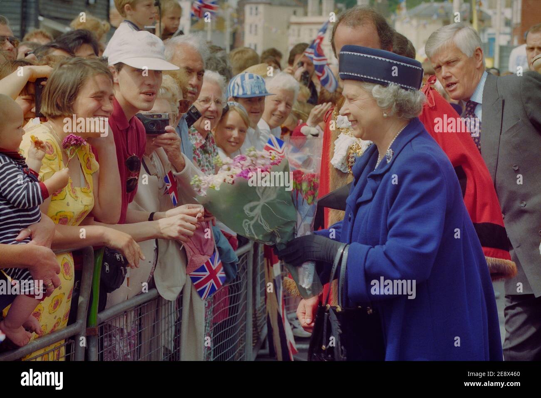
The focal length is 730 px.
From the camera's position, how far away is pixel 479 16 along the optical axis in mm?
24953

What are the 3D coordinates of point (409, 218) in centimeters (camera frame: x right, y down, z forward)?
(52, 7, 275)

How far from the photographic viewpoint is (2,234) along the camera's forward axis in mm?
2648

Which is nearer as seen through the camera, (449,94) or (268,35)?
(449,94)

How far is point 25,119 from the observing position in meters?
3.61

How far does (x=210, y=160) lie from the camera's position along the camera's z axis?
491 cm

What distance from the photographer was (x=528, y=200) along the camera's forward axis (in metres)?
4.60

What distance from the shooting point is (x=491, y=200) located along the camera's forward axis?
3775 mm

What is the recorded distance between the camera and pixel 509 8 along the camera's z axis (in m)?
53.1

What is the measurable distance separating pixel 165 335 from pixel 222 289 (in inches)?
31.7

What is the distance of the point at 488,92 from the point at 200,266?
2135 mm

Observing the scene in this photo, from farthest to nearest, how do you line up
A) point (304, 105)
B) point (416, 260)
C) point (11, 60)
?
point (304, 105), point (11, 60), point (416, 260)

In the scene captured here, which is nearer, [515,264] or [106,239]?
[106,239]

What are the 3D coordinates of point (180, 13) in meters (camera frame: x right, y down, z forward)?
(-0.84, -1.74, 6.82)

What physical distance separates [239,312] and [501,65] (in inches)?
1198

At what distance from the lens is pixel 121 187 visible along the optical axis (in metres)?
3.50

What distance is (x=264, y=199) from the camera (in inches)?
114

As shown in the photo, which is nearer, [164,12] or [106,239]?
[106,239]

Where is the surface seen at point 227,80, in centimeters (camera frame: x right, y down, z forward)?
(-39, -107, 662)

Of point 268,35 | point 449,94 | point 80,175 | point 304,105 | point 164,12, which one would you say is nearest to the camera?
point 80,175

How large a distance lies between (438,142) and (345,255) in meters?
1.22

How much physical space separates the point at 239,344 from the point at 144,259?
196 cm

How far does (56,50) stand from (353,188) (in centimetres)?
303
